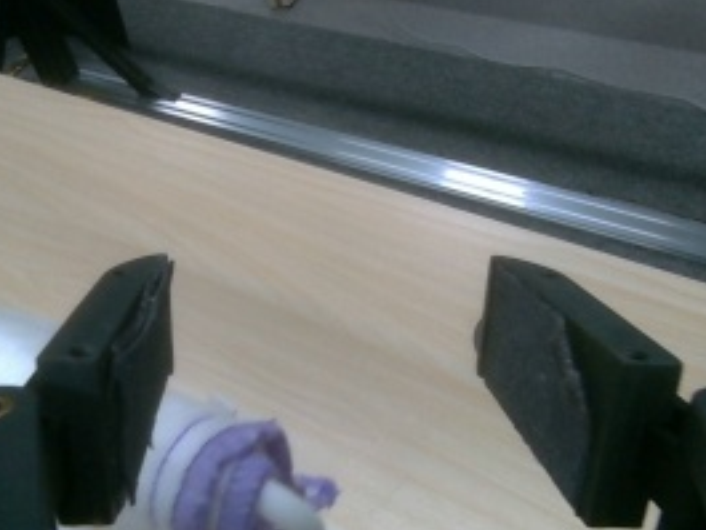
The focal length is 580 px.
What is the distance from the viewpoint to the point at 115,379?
6.7 centimetres

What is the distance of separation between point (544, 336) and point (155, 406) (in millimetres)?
58

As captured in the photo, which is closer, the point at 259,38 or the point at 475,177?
the point at 475,177

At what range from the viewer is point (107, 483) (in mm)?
67

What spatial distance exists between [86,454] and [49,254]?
1.215 ft

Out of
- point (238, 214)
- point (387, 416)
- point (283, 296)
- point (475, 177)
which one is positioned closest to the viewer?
point (387, 416)

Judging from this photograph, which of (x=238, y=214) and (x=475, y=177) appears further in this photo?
(x=475, y=177)

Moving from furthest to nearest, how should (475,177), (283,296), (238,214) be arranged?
(475,177) → (238,214) → (283,296)

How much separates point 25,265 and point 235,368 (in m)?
0.18

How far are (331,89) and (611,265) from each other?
1169 millimetres

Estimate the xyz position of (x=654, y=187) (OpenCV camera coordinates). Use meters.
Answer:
(0.598, -0.156, 1.251)

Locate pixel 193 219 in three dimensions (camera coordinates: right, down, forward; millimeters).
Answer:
(-115, -32, 404)

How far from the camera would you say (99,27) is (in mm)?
1298

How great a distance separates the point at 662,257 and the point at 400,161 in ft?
1.73

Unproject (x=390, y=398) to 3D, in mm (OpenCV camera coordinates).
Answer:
(20, 75, 330)

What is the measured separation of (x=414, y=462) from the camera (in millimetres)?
311

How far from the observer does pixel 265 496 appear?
0.12 m

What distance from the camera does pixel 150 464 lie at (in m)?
0.11

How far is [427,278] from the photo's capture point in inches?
14.87

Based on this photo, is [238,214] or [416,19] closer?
[238,214]

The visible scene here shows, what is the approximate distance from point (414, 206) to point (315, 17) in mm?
1383

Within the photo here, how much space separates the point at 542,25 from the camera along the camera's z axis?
1579 mm

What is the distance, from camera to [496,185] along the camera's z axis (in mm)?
1241
